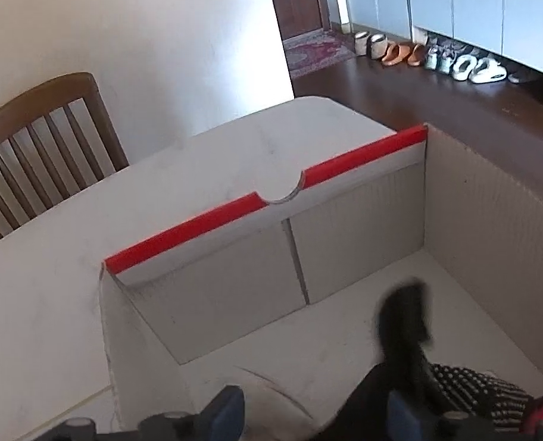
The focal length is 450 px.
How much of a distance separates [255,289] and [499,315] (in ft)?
0.526

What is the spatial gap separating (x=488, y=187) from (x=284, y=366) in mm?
168

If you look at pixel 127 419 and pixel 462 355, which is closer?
pixel 127 419

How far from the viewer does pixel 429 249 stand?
0.317 metres

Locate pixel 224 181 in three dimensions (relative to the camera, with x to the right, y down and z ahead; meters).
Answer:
(-0.049, -0.041, 0.457)

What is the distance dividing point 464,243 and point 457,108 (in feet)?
6.186

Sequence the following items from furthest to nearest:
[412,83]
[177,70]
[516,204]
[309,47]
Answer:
[309,47] → [412,83] → [177,70] → [516,204]

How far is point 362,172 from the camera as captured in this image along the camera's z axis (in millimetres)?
261

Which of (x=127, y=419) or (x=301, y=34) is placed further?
(x=301, y=34)

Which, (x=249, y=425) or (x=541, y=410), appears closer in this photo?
(x=541, y=410)

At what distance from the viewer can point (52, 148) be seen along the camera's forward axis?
3.423 ft

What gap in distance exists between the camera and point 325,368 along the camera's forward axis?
26.8 centimetres

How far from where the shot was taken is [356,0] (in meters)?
2.697

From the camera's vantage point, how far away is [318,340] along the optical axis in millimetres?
285

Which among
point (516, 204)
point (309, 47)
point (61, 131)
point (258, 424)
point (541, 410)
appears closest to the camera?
point (541, 410)

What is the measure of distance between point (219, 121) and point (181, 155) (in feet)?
2.756

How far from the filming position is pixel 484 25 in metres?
1.882

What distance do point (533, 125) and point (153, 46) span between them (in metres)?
1.581

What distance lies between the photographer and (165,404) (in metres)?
0.213

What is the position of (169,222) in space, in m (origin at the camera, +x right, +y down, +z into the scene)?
(-0.099, 0.000, 0.426)

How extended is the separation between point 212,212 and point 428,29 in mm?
2486

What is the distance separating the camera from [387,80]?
2254 mm

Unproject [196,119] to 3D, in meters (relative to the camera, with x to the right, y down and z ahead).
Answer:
(-0.225, -0.302, 1.288)
